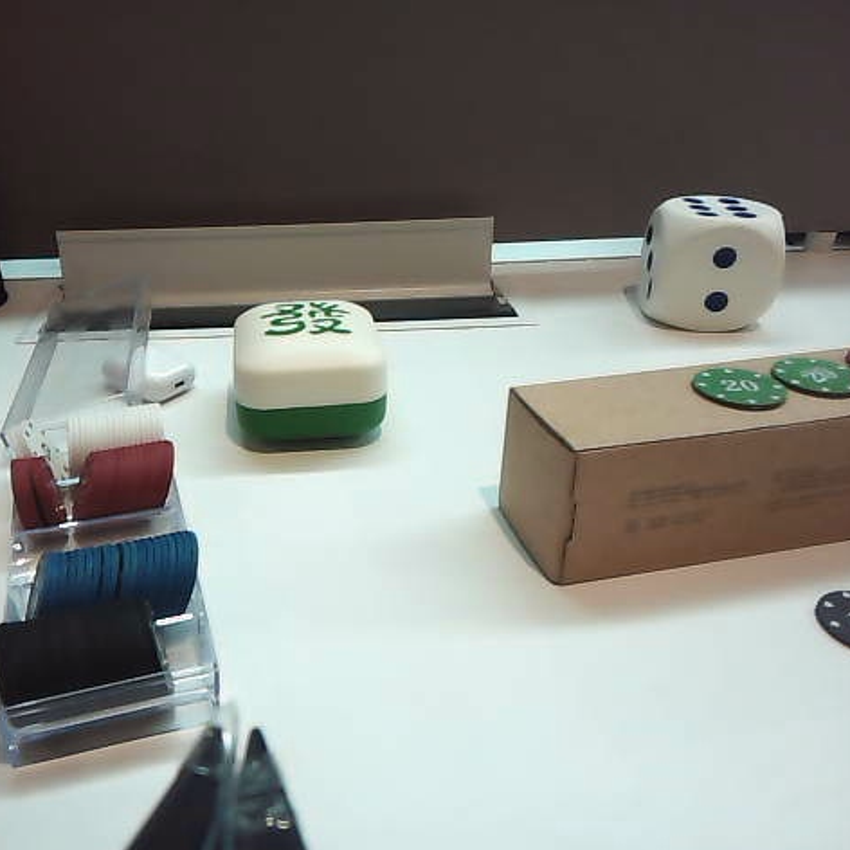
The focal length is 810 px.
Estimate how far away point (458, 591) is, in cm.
35.5
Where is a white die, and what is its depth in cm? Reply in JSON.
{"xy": [714, 247], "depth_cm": 57.1}
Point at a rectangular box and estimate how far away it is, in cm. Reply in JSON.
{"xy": [632, 476], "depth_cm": 33.7}
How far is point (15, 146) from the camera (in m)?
0.68
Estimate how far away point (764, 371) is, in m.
0.39
